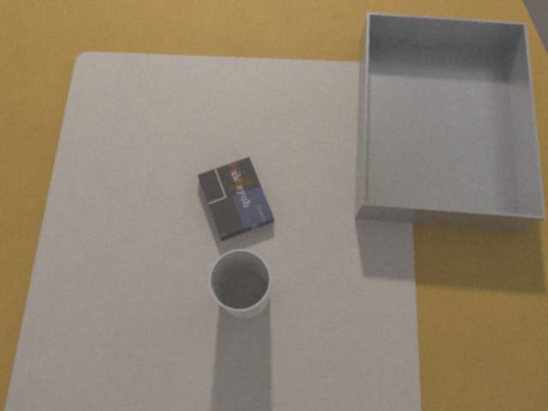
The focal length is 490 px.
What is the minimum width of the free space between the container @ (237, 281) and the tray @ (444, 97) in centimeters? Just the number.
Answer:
11
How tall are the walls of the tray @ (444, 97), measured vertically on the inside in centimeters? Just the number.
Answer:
4
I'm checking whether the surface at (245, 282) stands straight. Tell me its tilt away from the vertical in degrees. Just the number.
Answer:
90
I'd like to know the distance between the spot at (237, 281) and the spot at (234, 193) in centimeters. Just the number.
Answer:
9
